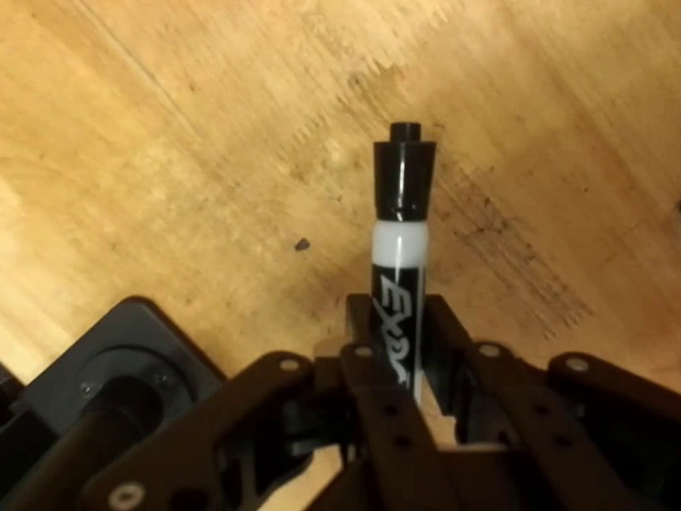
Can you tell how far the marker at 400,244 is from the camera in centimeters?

roughly 16.0cm

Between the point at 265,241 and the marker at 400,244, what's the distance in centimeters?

roughly 7.7cm

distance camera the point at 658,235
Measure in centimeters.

roughly 21.3cm

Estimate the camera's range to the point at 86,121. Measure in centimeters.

roughly 20.7cm

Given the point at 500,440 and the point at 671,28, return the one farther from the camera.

the point at 671,28

